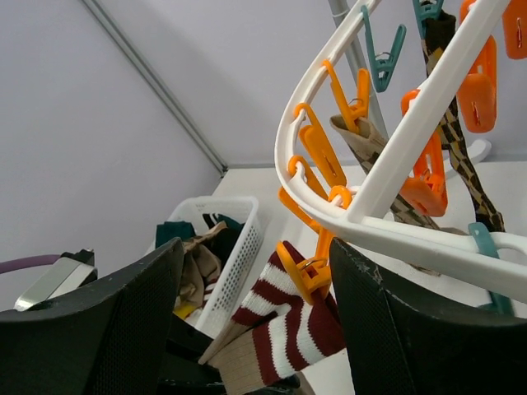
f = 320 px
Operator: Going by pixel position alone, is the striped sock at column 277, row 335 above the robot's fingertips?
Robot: no
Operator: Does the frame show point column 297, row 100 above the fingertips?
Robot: yes
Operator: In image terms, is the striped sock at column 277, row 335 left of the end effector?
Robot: no
